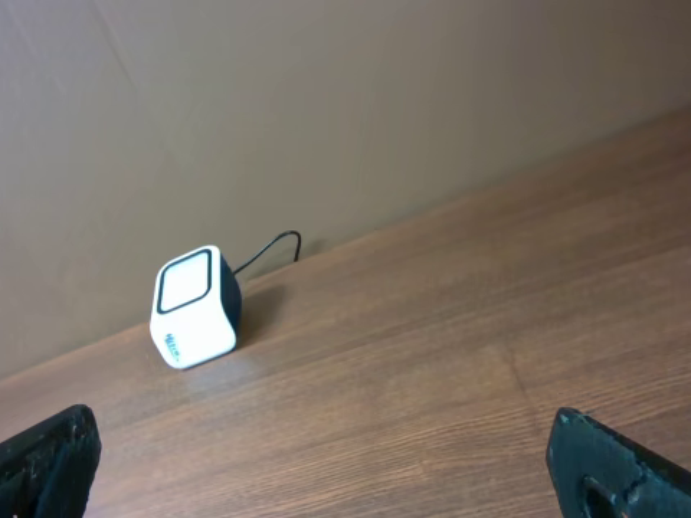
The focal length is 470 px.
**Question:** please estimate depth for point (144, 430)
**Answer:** 447 millimeters.

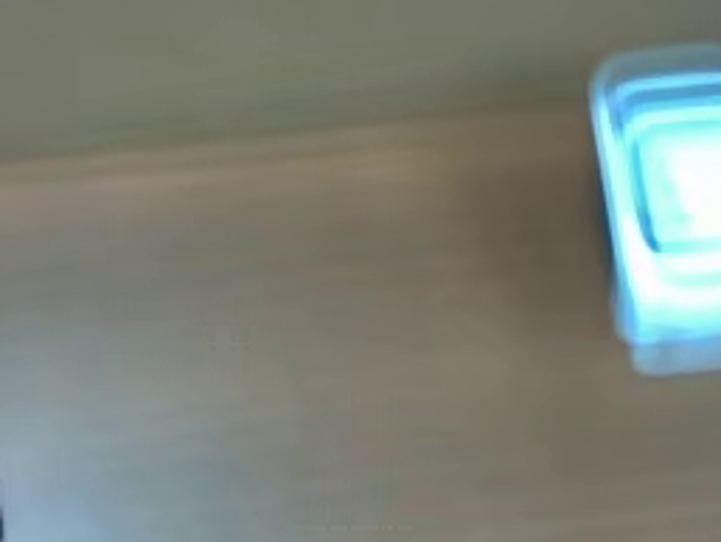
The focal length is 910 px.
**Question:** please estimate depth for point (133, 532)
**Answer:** 480 millimeters.

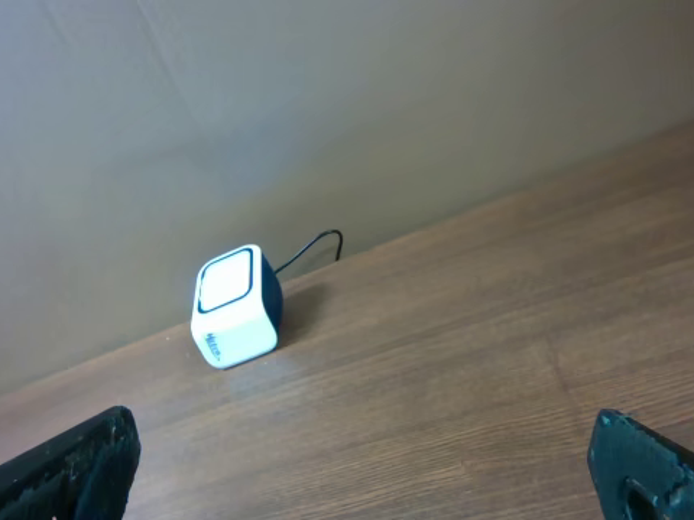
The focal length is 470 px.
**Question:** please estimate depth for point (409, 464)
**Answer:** 309 millimeters.

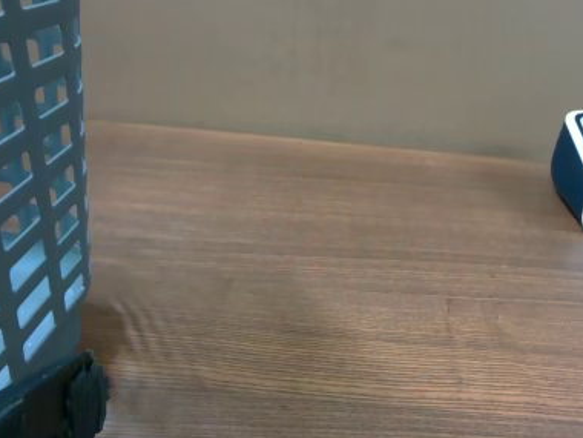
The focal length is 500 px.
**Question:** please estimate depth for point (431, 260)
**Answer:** 418 millimeters.

